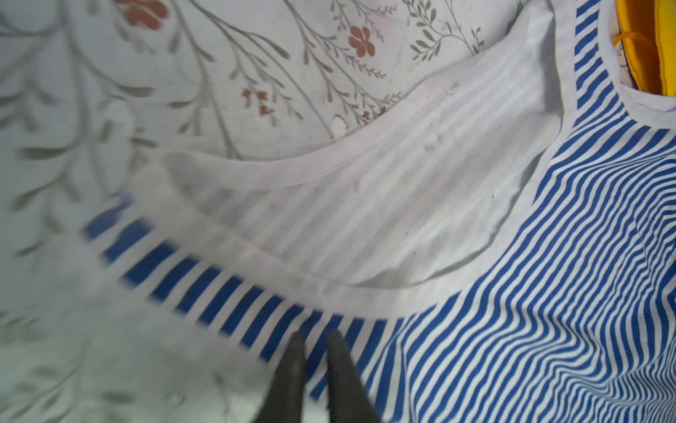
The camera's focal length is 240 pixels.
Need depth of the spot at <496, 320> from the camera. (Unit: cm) It's about 14.1 cm away.
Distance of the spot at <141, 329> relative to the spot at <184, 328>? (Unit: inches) The distance is about 0.6 in.
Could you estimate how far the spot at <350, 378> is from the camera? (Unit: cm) The depth is 6.7 cm.
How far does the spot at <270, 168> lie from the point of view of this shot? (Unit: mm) I'd say 101 mm.
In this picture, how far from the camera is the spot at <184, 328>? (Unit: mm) It's roughly 90 mm from the lens.
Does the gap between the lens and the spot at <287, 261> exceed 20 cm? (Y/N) N
